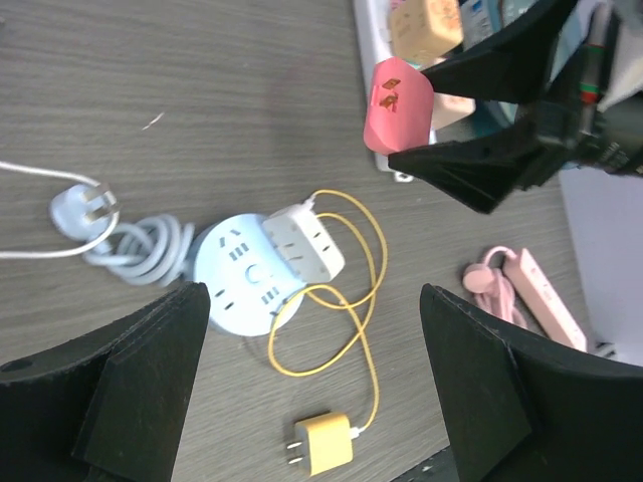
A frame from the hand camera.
Input: sideways offset the pale blue round socket hub seen at <233, 256> vs gripper
Output: 6.6 cm to the left.
Input: sideways offset the white rectangular plug seen at <299, 236> vs gripper
Output: 1.3 cm to the left.
Input: how far forward along the tool axis is the white rectangular plug seen at <299, 236> relative to the finger tips
Output: 11.1 cm.
